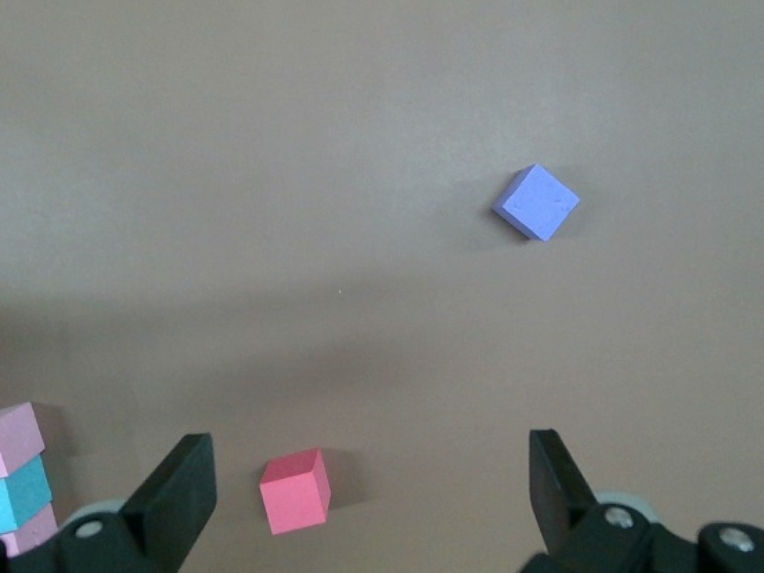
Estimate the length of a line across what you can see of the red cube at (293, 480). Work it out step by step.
Physical size: about 8.1 cm
Edges: (287, 455), (305, 527)
Size in the image = sqrt((305 - 287)^2 + (527 - 455)^2) = 74 px
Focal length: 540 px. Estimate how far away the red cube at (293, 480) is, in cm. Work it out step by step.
Distance from the camera = focal length * physical size / size in the image = 540 * 8.1 / 74 = 59.1 cm
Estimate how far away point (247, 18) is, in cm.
60.2
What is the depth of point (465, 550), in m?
0.643
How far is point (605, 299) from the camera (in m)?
0.628
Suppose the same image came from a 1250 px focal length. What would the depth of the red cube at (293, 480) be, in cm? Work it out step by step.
Distance from the camera = focal length * physical size / size in the image = 1250 * 8.1 / 74 = 136.8 cm
